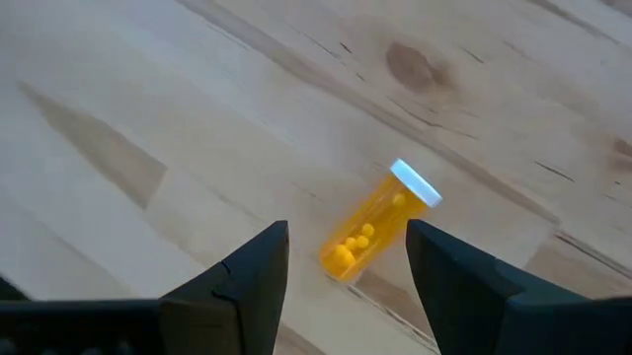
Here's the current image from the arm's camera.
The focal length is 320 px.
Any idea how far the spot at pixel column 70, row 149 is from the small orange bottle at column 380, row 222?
19.5 centimetres

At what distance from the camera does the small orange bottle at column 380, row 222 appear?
16.5 centimetres

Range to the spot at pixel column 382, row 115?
16.0 centimetres

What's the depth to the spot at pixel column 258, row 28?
16.7 centimetres

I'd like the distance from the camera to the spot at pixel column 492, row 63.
14.9 centimetres

